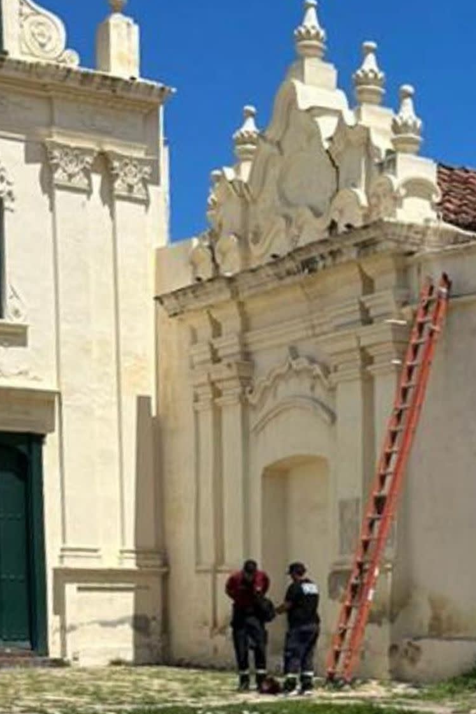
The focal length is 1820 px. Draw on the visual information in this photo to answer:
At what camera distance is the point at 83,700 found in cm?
1635

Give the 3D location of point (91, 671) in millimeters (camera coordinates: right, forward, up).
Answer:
(-1695, 21052, -3638)

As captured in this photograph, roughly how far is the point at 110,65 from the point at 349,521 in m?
7.45

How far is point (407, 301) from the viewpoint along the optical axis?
61.5 feet

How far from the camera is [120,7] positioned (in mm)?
23949

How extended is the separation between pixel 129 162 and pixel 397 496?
23.3ft

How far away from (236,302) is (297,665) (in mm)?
5888

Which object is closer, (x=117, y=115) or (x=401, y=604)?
(x=401, y=604)

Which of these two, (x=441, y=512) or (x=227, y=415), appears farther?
(x=227, y=415)

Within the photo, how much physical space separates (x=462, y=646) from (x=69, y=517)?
656 centimetres

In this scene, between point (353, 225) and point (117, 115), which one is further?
point (117, 115)

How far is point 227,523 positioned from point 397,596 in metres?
3.77

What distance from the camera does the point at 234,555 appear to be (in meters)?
21.5

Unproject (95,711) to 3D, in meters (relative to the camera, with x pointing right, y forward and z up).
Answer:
(-1.13, 14.51, -2.82)

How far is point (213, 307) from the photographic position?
21953 millimetres

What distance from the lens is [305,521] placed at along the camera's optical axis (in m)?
20.9

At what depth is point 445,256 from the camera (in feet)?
60.3

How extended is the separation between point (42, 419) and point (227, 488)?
2460mm

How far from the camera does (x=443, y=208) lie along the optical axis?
19.7 metres

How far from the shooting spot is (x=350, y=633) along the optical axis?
700 inches

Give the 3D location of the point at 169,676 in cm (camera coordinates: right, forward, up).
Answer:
(-76, 2019, -354)
